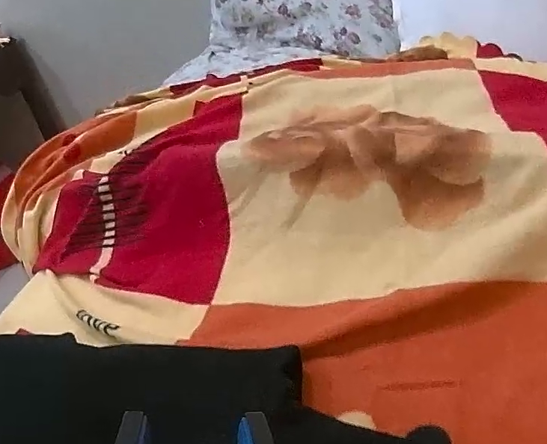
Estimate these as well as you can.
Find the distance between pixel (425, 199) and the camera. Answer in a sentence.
Relative to the camera, pixel (425, 199) sits at a depth of 11.9 inches.

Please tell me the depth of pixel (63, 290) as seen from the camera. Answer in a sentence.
The image puts pixel (63, 290) at a depth of 14.8 inches.

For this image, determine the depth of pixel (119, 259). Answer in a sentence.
From the viewpoint of this photo, pixel (119, 259) is 15.8 inches away.

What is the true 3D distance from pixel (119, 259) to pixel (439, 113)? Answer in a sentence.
The real-world distance between pixel (119, 259) and pixel (439, 113) is approximately 12.7 inches.

